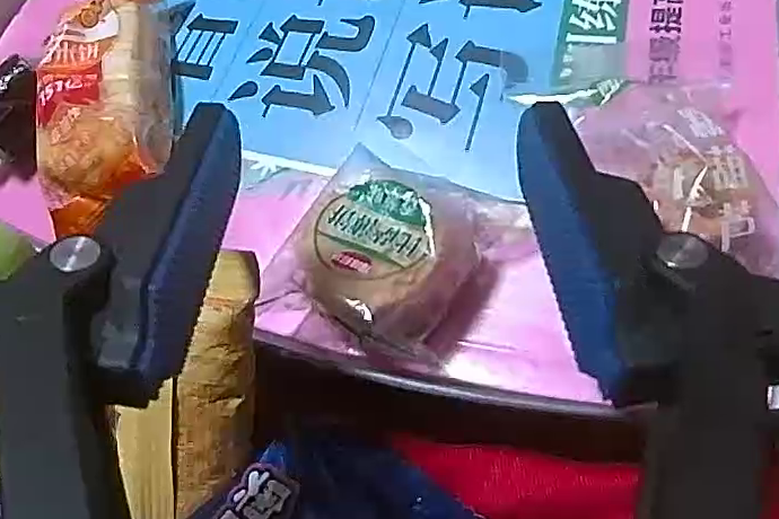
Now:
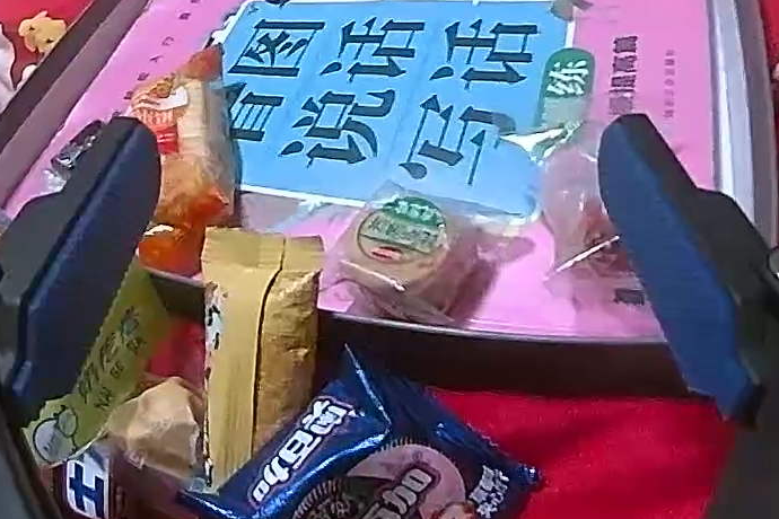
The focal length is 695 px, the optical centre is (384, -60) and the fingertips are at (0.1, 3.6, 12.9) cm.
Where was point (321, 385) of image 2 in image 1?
[259, 448]
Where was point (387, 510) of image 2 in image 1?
out of view
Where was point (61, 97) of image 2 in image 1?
out of view
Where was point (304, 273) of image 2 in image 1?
[233, 301]
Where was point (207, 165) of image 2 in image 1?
[132, 117]
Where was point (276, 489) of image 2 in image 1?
out of view
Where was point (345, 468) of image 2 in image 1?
out of view
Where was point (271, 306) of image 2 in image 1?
[193, 342]
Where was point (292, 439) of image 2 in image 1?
out of view
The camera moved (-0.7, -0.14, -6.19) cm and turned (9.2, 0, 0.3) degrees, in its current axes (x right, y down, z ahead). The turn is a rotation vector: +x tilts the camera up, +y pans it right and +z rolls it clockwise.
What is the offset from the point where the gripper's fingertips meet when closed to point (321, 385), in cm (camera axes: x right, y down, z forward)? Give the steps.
Match in image 1: (259, 448)
Lens distortion: too large to triangulate
Estimated depth ≈ 15.6 cm
Right of the camera ≈ -1.7 cm
Down from the camera ≈ 11.8 cm
From the fingertips = (right, down, depth) - fingertips = (-1.7, 11.8, 15.6) - (0.1, 3.6, 12.9) = (-1.8, 8.2, 2.7) cm
Is that point where the fingertips would close? no
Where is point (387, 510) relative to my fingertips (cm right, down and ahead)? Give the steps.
Match in image 1: out of view, so can't triangulate
Estimated depth ≈ 12.0 cm
Right of the camera ≈ 0.1 cm
Down from the camera ≈ 13.2 cm
From the fingertips = (right, down, depth) - fingertips = (0.1, 13.2, 12.0) - (0.1, 3.6, 12.9) = (0.0, 9.6, -0.9) cm
Is that point where the fingertips would close? no
